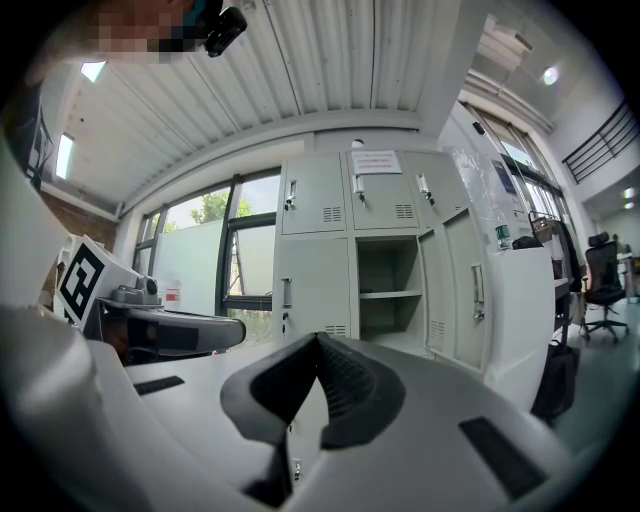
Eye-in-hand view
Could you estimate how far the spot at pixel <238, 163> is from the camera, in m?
Depth: 1.5 metres.
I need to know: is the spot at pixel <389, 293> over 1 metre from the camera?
No.
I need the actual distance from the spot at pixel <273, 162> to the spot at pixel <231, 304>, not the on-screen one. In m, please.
Around 1.6 metres, point to point.
